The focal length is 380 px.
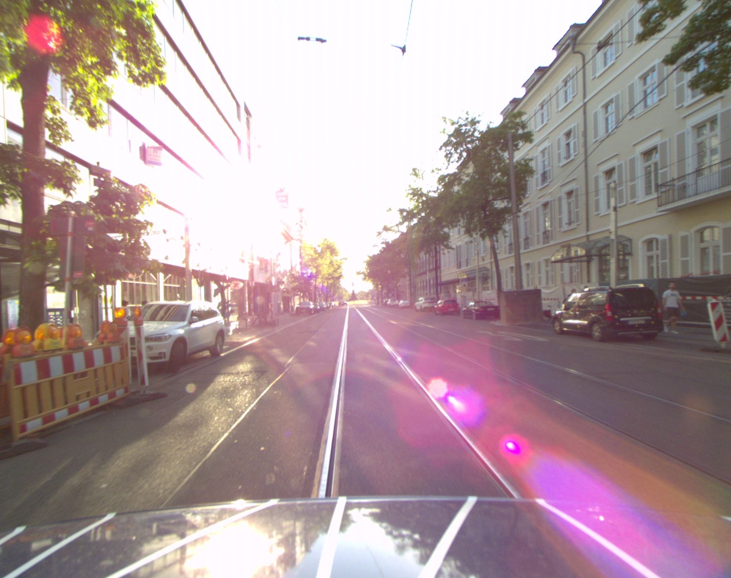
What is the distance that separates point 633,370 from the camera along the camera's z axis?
8.32 metres

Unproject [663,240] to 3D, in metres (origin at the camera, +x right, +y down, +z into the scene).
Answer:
(12.82, -2.01, 17.57)

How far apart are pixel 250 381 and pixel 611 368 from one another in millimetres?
7836

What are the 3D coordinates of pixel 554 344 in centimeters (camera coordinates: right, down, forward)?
(616, 186, 1293)

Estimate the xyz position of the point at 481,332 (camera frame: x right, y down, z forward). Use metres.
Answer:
(5.15, 1.99, 17.57)

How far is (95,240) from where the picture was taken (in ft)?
19.5

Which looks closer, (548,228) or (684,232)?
(684,232)

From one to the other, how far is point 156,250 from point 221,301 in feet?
41.2

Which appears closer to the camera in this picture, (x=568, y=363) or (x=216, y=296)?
(x=568, y=363)

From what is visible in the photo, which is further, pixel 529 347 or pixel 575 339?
pixel 575 339

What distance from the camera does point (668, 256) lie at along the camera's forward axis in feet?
56.7

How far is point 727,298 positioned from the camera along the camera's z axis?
1396 cm

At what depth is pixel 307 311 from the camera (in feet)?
139

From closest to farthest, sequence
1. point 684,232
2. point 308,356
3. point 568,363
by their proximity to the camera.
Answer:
point 568,363, point 308,356, point 684,232

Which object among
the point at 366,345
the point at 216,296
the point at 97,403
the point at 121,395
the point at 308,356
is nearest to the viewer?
the point at 97,403

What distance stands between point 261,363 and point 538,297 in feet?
53.3

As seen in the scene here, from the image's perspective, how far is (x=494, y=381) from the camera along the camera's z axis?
7.47 metres

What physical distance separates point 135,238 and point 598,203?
75.5ft

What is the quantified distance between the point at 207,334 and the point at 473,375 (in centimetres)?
747

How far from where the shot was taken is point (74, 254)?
521cm

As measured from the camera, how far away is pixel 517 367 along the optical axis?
8.86 metres

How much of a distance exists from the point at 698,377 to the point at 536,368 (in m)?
2.77

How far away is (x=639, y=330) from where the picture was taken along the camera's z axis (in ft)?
41.1
